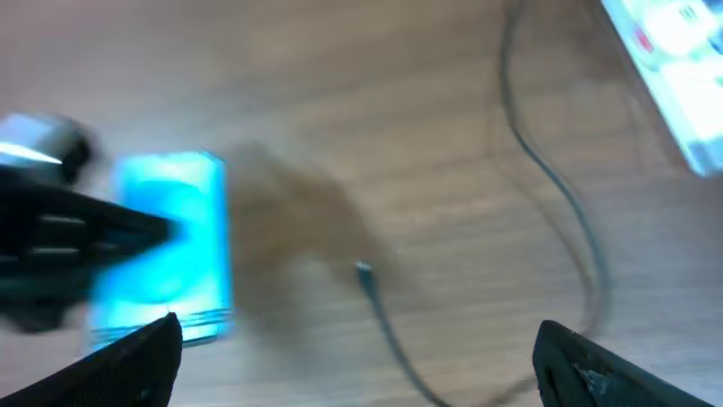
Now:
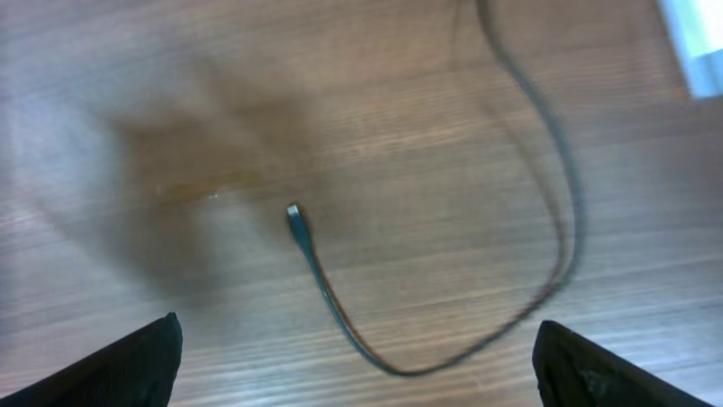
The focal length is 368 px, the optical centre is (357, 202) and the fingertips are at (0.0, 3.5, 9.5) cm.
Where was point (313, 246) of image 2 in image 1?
[379, 295]
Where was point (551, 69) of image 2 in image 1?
[568, 154]
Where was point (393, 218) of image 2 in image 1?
[444, 273]
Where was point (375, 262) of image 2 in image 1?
[430, 310]
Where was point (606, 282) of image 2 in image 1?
[633, 331]
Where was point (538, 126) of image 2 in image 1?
[560, 198]
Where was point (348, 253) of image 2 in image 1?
[407, 302]
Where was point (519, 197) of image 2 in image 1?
[549, 256]
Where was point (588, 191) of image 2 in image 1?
[609, 251]
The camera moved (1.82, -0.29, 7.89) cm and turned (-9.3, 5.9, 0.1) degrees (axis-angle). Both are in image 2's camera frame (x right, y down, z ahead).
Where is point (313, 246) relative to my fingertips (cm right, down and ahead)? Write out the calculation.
Same point in image 1: (379, 295)
Lens distortion: small
Without the rotation = (379, 295) rotated by (9.3, -5.9, -0.1) degrees = (341, 233)
Disparity in x = 341 - 313 = 28 px
Pixels from centre = 341 - 357 = -16 px
Depth = (focal length * move right - pixels from centre * move ahead) / disparity = (368 * 1.82 - (-16) * 7.89) / 28 = (669.76 - (-126.24)) / 28 = 796 / 28 = 28.4 cm
Right of the camera = (x - centre x) * depth / focal length = (313 - 357) * 28.4 / 368 = -3.4 cm
Down from the camera = (y - centre y) * depth / focal length = (246 - 202) * 28.4 / 368 = 3.4 cm
Offset = (right, down, depth) - fingertips = (-3.4, 3.4, 28.4) - (0.0, 3.5, 9.5) = (-3.4, -0.1, 18.9) cm
Between the fingers? no
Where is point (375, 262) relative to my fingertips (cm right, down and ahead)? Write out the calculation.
Same point in image 1: (430, 310)
Lens distortion: small
Without the rotation = (430, 310) rotated by (9.3, -5.9, -0.1) degrees = (390, 246)
Disparity in y = 246 - 262 = -16 px
Pixels from centre = 246 - 202 = 44 px
Depth = (focal length * move down - pixels from centre * move ahead) / disparity = (368 * (-0.29) - 44 * 7.89) / (-16) = (-106.72 - 347.16) / (-16) = -453.88 / (-16) = 28.4 cm
Right of the camera = (x - centre x) * depth / focal length = (375 - 357) * 28.4 / 368 = 1.4 cm
Down from the camera = (y - centre y) * depth / focal length = (262 - 202) * 28.4 / 368 = 4.6 cm
Offset = (right, down, depth) - fingertips = (1.4, 4.6, 28.4) - (0.0, 3.5, 9.5) = (1.4, 1.1, 18.9) cm
Between the fingers? no
